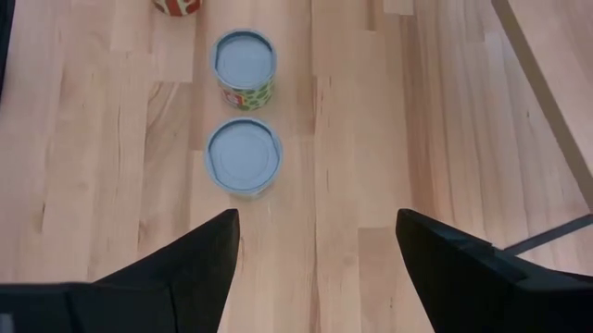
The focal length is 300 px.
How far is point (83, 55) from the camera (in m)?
0.330
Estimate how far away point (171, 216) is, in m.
0.315
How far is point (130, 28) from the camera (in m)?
0.341
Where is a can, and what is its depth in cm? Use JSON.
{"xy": [244, 51], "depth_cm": 29.6}
